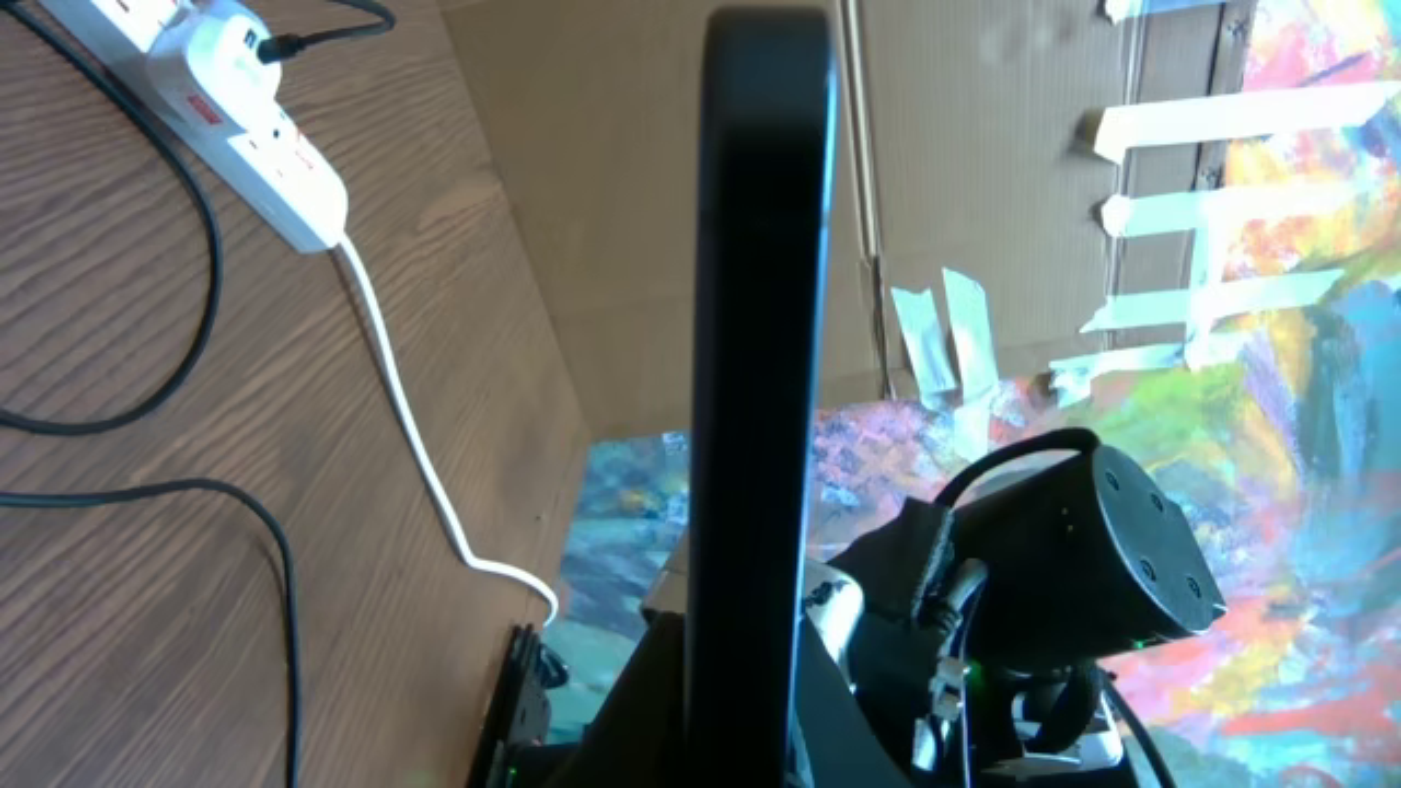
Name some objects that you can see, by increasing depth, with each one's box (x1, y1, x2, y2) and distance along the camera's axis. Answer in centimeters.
1. black cable: [1024, 661, 1105, 755]; 25.2 cm
2. white power strip: [39, 0, 348, 254]; 34.6 cm
3. white plug adapter: [147, 0, 282, 138]; 34.9 cm
4. black cable: [256, 0, 396, 63]; 38.4 cm
5. light green tape strip: [1092, 81, 1401, 164]; 81.2 cm
6. brown cardboard sheet: [440, 0, 1243, 438]; 81.9 cm
7. light green tape strip: [1099, 182, 1359, 239]; 87.7 cm
8. light green tape strip: [1081, 269, 1344, 333]; 92.4 cm
9. light green tape strip: [943, 269, 998, 462]; 96.1 cm
10. light green tape strip: [891, 287, 957, 409]; 96.6 cm
11. light green tape strip: [1051, 333, 1250, 407]; 100.1 cm
12. colorful painted backdrop: [547, 0, 1401, 788]; 106.1 cm

